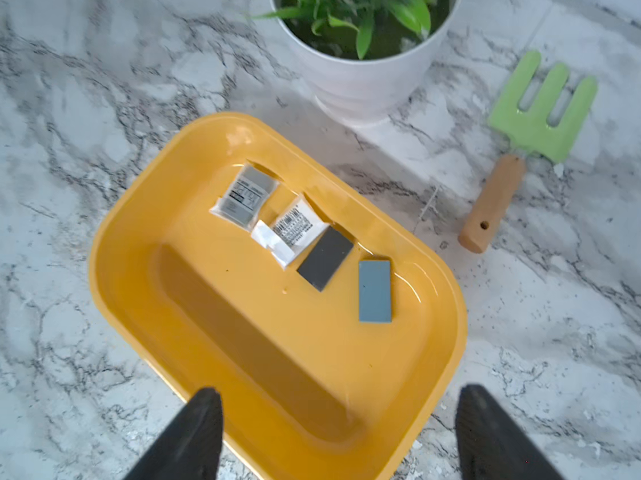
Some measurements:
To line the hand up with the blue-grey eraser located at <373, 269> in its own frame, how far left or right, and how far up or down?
Aligning the claw with the blue-grey eraser located at <373, 269> in the gripper's frame takes 3.4 centimetres right and 9.8 centimetres down.

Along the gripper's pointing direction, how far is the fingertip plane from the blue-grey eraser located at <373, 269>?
18.3 centimetres in the pointing direction.

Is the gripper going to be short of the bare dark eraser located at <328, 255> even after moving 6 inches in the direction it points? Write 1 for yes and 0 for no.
1

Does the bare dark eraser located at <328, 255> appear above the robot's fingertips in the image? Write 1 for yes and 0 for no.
1.

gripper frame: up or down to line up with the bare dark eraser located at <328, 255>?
To aim directly at the bare dark eraser located at <328, 255>, the end effector must shift, in its own frame, down.

